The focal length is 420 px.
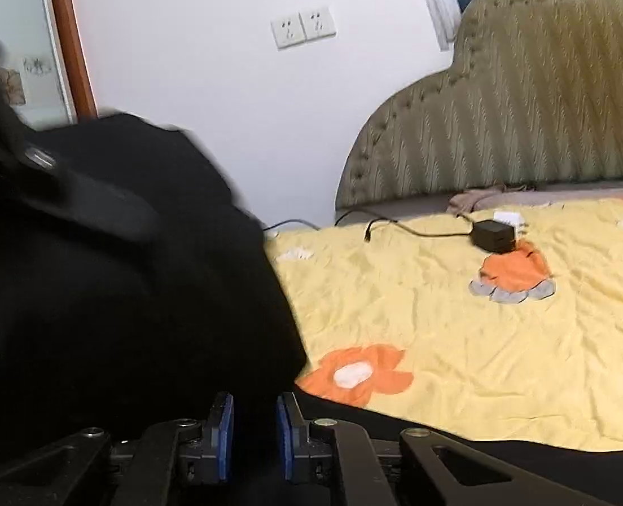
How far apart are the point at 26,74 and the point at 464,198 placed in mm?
1366

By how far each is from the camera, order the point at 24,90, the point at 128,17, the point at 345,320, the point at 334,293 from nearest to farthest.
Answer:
the point at 345,320
the point at 334,293
the point at 24,90
the point at 128,17

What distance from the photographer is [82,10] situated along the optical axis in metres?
1.19

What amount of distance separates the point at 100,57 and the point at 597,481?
1.63 m

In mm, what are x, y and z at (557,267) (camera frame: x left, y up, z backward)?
(-305, -9, -457)

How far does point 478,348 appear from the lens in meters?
0.34

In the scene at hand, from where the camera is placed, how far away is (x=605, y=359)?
27.7 cm

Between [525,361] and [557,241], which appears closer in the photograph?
[525,361]

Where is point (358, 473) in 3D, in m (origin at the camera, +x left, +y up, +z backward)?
(-0.010, -0.040, -0.070)

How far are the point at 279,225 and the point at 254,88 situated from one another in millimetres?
427

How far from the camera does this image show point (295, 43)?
1125 millimetres

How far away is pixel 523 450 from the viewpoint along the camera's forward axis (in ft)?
0.69

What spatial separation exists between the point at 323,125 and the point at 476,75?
1.507ft

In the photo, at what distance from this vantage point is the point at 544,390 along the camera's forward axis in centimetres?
26.8

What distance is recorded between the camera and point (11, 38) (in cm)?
96.7

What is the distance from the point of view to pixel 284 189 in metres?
1.26

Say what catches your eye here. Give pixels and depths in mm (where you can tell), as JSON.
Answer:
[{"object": "charger", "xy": [493, 234], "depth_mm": 568}, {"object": "bed", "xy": [541, 366], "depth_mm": 295}, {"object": "headboard", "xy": [569, 111], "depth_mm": 958}, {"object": "pants", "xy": [101, 292]}]

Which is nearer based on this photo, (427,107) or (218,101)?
(427,107)
